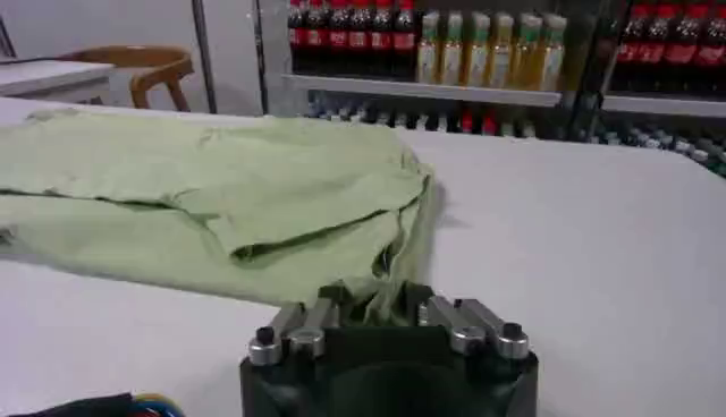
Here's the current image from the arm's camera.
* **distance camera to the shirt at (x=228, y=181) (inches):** 14.0
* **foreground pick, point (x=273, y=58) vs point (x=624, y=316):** point (x=624, y=316)
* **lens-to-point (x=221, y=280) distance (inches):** 9.5
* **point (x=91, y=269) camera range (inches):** 9.8
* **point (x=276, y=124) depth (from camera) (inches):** 21.1
